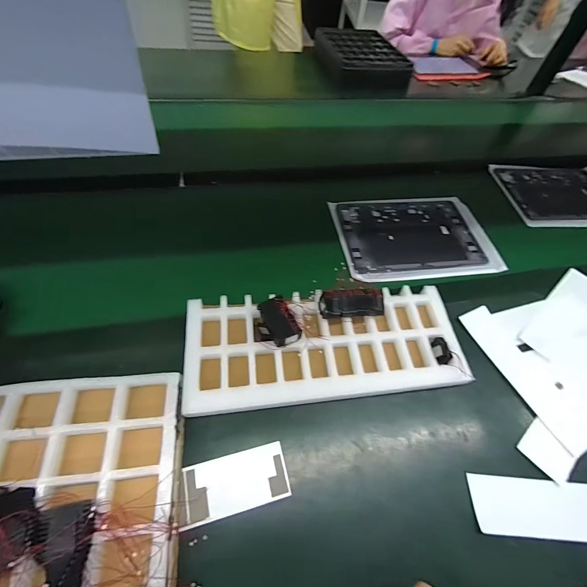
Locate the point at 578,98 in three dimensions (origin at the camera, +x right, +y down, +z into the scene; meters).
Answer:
(0.973, -0.667, 1.071)

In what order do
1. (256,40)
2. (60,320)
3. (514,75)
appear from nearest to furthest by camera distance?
(60,320) < (256,40) < (514,75)

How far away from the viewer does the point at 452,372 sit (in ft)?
1.340

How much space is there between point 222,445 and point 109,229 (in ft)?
1.414

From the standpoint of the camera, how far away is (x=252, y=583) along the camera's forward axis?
304mm

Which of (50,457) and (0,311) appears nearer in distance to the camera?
(50,457)

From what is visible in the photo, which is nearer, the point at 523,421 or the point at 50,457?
the point at 50,457

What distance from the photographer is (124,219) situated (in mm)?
590

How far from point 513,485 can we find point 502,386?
4.74 inches

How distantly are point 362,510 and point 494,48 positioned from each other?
4.566 feet

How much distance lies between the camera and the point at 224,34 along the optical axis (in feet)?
5.001

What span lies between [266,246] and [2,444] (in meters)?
0.587

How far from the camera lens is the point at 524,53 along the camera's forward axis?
171.9cm

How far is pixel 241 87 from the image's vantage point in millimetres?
1757

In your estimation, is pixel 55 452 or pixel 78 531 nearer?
pixel 78 531

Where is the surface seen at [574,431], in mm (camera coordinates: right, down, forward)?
(369, 182, 412)

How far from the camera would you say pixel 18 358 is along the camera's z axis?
15.76 inches

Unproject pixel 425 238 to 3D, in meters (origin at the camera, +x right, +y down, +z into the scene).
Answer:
(0.252, -0.105, 0.597)

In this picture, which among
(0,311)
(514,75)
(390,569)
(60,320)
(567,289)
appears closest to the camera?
(390,569)

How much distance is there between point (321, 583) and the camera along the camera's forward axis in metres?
0.310

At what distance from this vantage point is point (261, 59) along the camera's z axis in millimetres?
1640

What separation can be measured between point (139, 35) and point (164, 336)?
2307mm

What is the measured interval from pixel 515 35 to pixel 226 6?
1.597 meters
